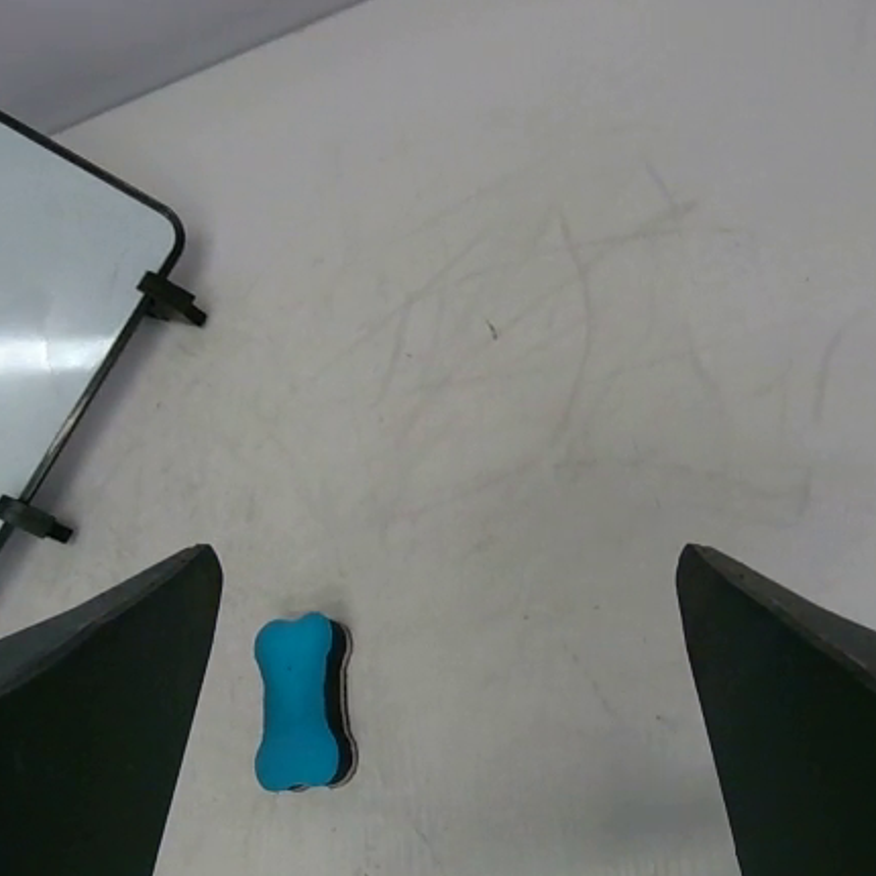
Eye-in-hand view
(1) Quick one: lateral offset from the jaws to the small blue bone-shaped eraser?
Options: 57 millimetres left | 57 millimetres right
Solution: 57 millimetres left
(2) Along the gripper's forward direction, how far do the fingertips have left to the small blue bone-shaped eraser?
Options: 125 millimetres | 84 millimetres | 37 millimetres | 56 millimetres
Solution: 37 millimetres
